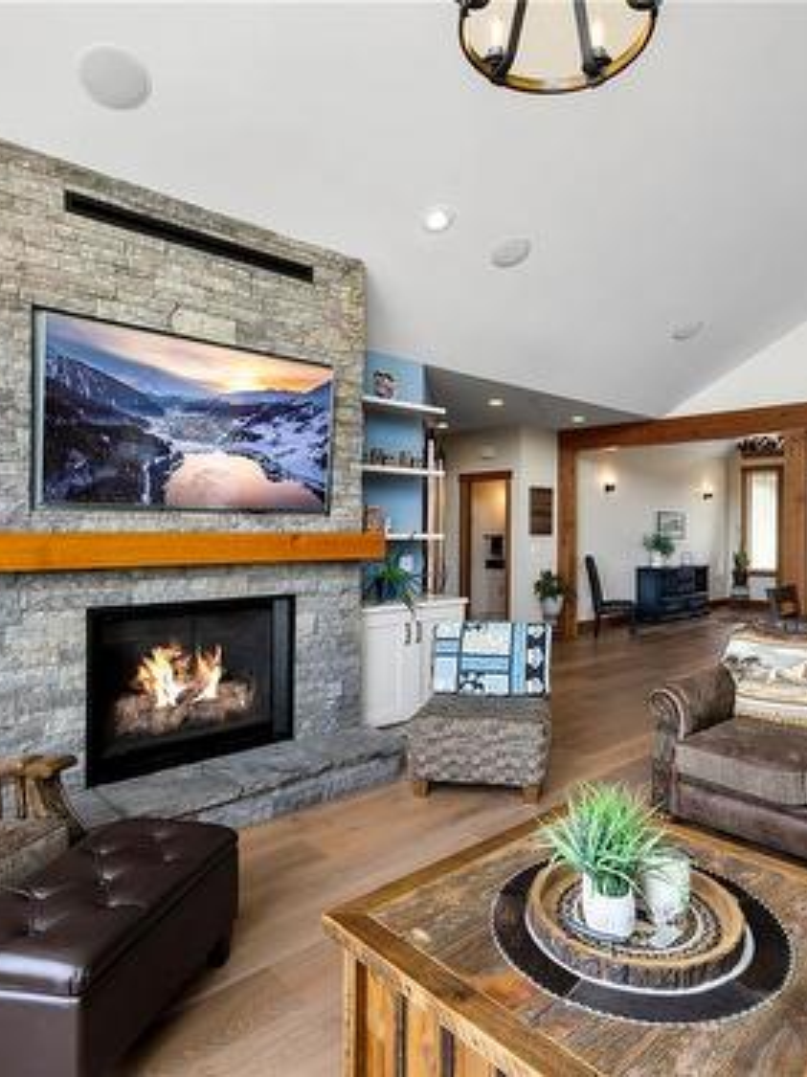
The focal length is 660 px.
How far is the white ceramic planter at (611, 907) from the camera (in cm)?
142.9
